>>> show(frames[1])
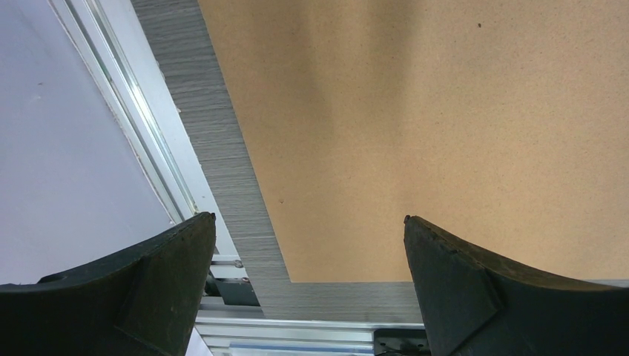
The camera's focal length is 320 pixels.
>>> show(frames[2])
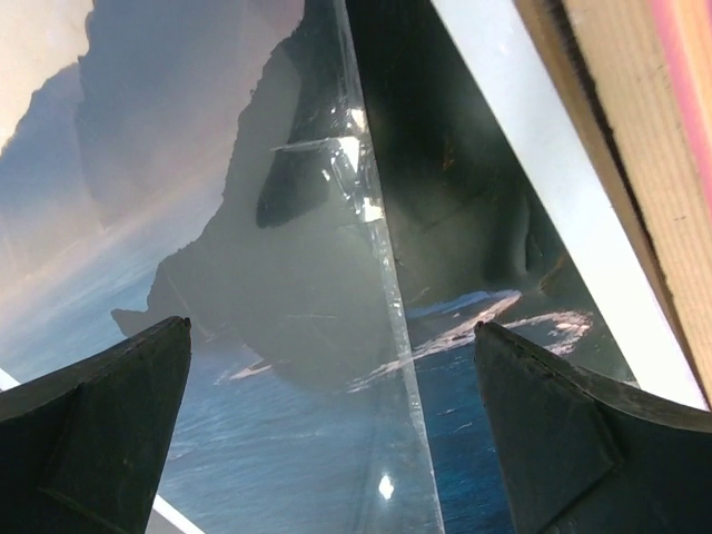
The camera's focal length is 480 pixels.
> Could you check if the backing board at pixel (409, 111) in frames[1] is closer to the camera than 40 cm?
Yes
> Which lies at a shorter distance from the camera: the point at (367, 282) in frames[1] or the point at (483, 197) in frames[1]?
The point at (483, 197) in frames[1]
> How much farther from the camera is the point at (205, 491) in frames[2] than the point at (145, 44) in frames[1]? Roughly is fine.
8 cm
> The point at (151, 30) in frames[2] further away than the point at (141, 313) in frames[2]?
No
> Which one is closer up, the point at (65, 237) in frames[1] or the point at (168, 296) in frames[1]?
The point at (168, 296) in frames[1]
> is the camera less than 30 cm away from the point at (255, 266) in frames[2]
Yes
